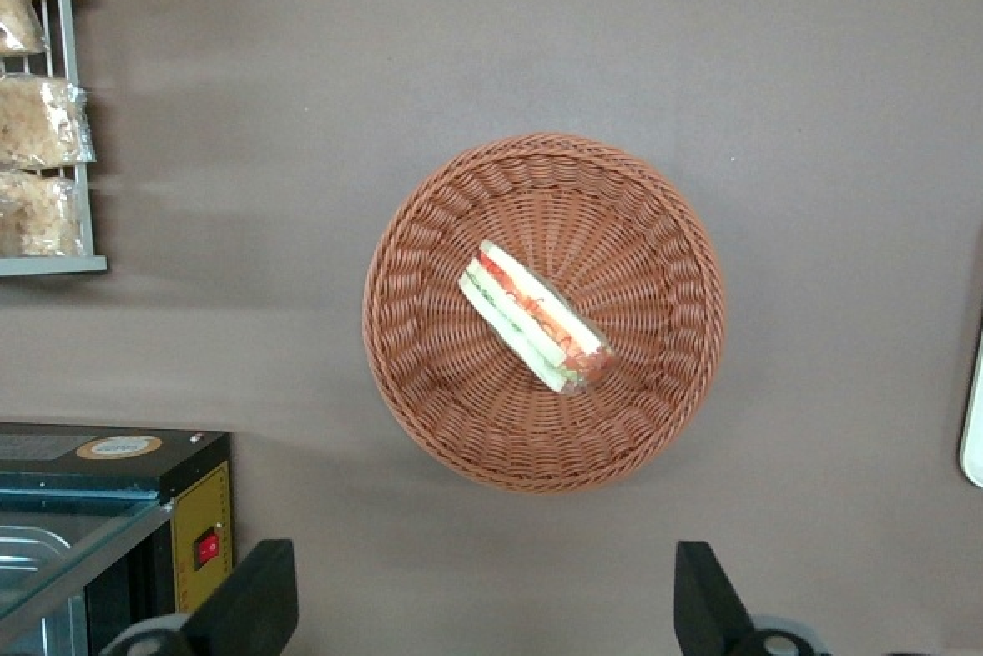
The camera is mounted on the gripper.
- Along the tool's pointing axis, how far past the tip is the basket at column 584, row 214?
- 40.7 cm.
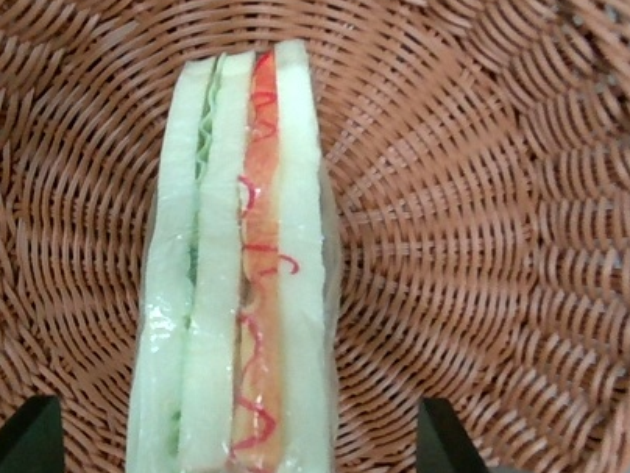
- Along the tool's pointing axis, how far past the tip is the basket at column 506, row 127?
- 8.1 cm.
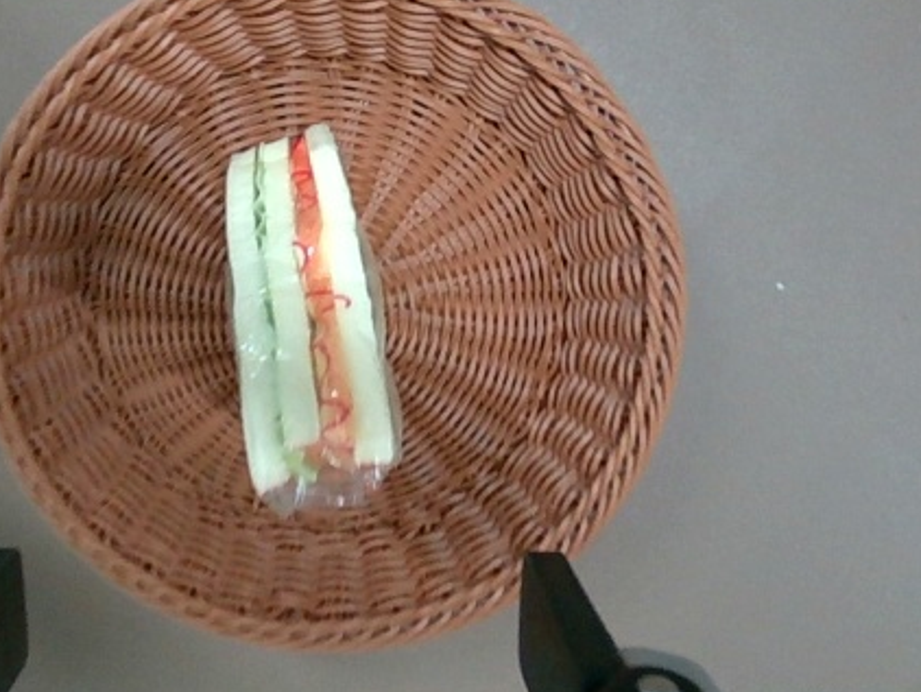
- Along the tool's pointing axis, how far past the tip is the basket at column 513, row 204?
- 22.0 cm.
